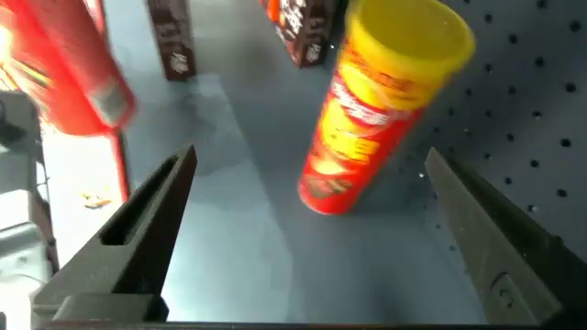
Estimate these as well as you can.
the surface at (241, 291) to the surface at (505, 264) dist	254 millimeters
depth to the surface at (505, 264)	77 millimeters
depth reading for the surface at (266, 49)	471 millimeters
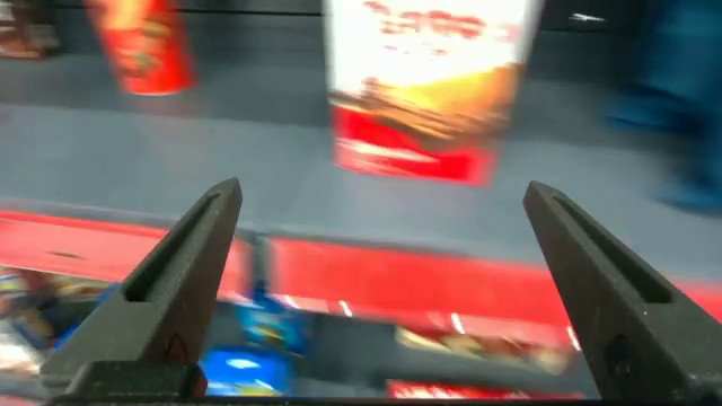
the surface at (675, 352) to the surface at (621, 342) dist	12 millimeters
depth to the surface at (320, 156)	284 millimeters
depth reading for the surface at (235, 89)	384 millimeters
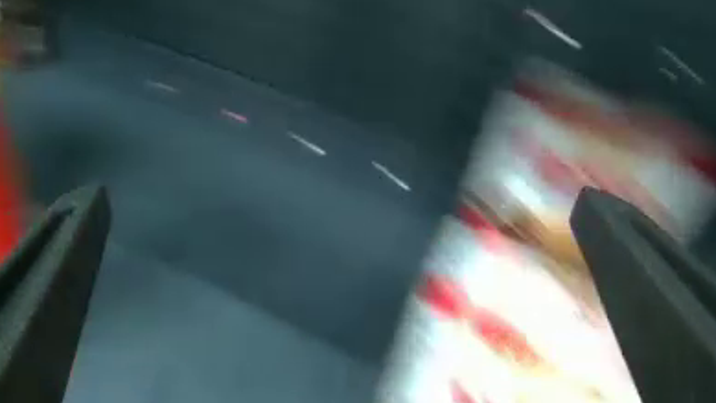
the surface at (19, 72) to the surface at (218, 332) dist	344 millimeters
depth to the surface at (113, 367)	335 millimeters
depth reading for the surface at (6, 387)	73 millimeters
